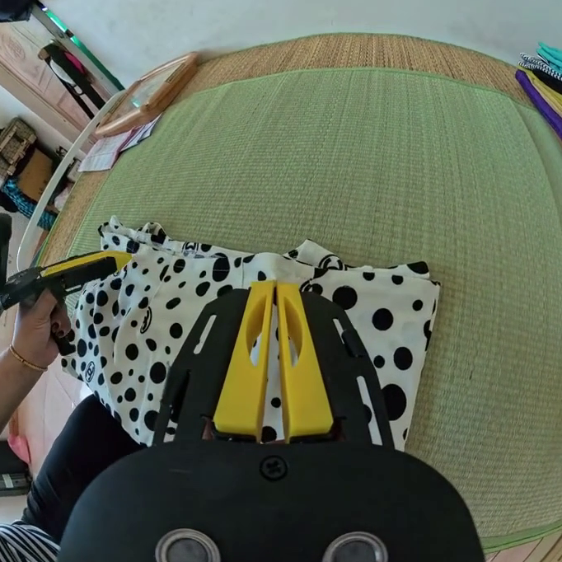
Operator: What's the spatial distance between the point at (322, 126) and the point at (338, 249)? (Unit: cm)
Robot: approx. 23.6 cm
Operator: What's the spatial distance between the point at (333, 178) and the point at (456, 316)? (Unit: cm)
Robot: approx. 23.4 cm
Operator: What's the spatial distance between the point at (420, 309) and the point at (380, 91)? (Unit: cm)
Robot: approx. 41.7 cm
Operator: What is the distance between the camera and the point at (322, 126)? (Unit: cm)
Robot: approx. 34.1 cm
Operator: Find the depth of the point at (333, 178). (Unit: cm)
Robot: approx. 30.2 cm
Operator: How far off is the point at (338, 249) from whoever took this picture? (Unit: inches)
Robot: approx. 10.6 in
